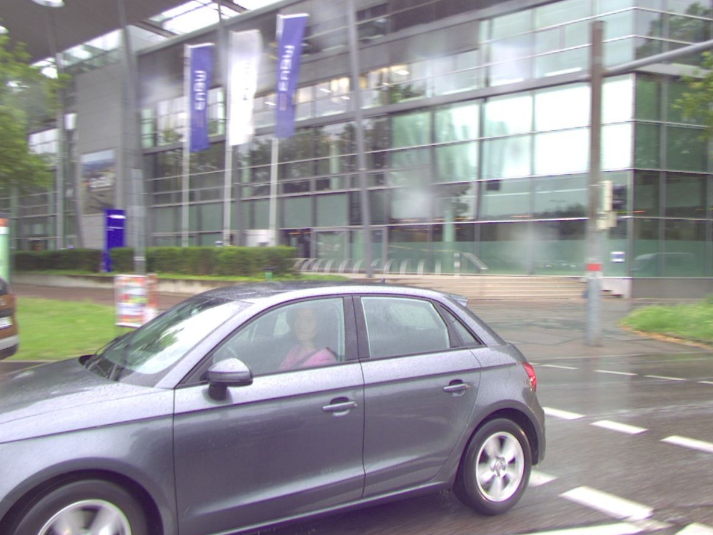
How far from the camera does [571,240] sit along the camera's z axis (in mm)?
27260

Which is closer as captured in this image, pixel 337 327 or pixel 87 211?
pixel 337 327

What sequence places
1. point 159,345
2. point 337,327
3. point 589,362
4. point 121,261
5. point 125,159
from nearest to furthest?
point 337,327 → point 159,345 → point 589,362 → point 121,261 → point 125,159

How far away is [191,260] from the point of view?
23.2 m

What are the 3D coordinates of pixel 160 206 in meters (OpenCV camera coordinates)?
(-14.72, -4.38, 44.05)

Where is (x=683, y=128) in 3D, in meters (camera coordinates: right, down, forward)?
(19.10, -7.86, 36.32)

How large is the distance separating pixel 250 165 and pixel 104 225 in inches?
508

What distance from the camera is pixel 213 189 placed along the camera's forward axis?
49.1m

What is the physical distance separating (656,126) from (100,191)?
1492 inches

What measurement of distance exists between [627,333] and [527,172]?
51.5 ft

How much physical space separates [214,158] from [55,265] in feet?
61.8

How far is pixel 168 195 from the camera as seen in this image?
1870 inches

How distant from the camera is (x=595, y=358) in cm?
1203

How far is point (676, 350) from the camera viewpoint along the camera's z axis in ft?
39.5

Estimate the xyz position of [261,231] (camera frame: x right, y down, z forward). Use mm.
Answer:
(-5916, -2115, 36515)

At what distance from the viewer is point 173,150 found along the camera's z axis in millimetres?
42768

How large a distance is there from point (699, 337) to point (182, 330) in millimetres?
12254

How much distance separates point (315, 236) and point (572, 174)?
14.7m

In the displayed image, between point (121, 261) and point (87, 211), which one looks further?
point (87, 211)

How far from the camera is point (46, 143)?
185ft

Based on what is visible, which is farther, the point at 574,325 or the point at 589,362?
the point at 574,325

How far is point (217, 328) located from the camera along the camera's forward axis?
3.60 m

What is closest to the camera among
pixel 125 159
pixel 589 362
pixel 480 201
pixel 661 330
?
pixel 589 362
